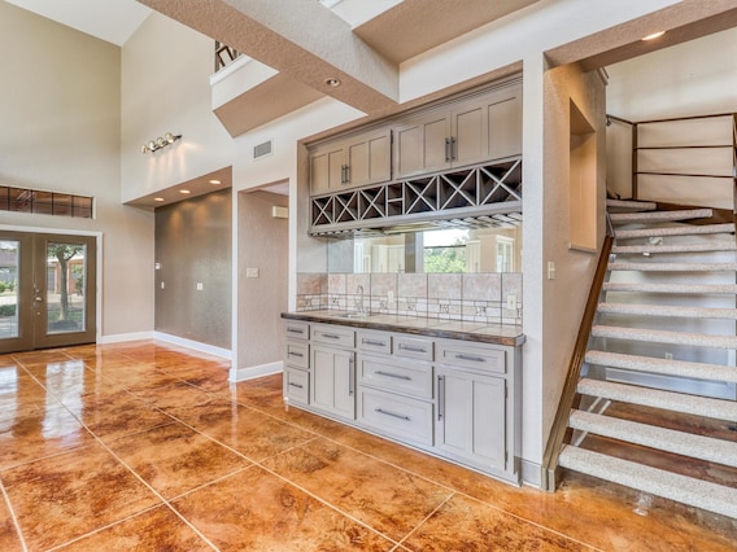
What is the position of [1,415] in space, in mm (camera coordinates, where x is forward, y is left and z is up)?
(3635, 3417, -1299)

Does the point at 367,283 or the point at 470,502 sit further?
the point at 367,283

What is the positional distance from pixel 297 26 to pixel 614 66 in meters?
4.56

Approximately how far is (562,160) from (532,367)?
57.2 inches

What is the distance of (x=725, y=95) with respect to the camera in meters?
4.59

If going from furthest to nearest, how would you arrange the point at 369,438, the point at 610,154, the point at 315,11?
the point at 610,154, the point at 369,438, the point at 315,11

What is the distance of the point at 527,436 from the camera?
262 centimetres

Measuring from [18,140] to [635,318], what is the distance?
29.9ft

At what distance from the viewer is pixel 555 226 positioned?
281 centimetres

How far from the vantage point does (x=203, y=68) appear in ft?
17.6

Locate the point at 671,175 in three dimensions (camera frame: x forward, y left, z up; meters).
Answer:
(4.92, -3.55, 1.18)

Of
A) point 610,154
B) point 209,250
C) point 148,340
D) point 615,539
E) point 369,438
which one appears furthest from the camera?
point 148,340

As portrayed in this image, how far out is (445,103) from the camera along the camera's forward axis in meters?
3.24

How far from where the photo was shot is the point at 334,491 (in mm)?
2447

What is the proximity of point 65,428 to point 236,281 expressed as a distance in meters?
2.21

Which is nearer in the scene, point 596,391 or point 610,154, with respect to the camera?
point 596,391

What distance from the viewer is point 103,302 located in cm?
731

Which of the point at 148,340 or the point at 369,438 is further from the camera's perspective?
the point at 148,340

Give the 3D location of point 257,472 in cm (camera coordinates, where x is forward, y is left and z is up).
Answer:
(266, 74, -130)

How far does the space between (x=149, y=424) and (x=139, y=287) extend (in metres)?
5.18

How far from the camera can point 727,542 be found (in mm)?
2080

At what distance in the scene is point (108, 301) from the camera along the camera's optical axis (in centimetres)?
740

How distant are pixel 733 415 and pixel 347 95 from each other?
127 inches
